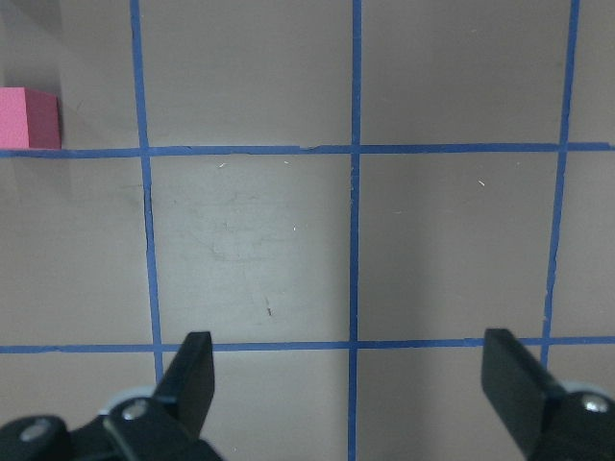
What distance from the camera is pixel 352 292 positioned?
53.9 cm

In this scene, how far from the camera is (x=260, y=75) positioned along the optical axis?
1.625 ft

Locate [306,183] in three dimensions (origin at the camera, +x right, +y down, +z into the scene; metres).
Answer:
(-0.011, -0.052, 0.516)

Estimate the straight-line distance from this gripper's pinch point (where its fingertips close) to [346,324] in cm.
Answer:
39.5

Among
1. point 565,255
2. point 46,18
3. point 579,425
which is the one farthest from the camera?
point 565,255

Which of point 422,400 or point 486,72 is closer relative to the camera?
point 486,72

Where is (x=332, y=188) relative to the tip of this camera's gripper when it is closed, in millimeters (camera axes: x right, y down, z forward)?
(9, -85, 358)

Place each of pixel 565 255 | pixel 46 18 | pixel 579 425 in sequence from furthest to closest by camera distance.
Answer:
pixel 565 255
pixel 46 18
pixel 579 425

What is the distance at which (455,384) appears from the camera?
56.1 cm

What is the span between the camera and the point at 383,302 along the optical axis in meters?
0.541

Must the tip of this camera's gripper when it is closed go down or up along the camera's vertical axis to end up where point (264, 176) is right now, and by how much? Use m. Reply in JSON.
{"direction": "up", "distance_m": 0.099}

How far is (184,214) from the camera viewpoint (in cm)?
51.9

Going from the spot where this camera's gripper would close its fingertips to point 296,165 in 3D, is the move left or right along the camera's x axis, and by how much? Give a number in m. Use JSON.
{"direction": "left", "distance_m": 0.033}

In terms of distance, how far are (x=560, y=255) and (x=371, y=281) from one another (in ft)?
0.750

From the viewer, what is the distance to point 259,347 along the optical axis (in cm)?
54.8

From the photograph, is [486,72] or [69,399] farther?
[69,399]

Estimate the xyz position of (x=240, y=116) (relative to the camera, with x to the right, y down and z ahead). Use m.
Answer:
(-0.083, -0.126, 0.502)

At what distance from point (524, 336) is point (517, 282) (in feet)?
0.230

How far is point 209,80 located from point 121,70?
3.77 inches

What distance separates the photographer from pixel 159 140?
505mm

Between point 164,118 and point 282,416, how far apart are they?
15.18 inches

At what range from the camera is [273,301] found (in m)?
0.538

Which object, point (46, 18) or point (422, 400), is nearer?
point (46, 18)

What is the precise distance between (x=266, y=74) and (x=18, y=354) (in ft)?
1.471

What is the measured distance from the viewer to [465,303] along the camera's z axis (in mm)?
544

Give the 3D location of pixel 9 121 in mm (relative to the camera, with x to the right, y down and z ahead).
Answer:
(-303, -107, 443)

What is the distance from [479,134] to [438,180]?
6.7cm
